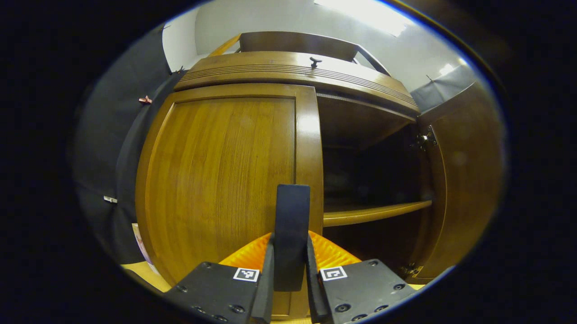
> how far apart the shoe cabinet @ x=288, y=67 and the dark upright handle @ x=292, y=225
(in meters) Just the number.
0.289
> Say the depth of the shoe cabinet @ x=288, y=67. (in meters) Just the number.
0.218
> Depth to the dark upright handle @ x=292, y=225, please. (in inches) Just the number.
4.4
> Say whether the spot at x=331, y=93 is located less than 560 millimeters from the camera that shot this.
Yes.
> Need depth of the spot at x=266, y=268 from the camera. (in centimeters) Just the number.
7.0
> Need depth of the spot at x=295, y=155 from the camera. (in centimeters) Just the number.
17.4
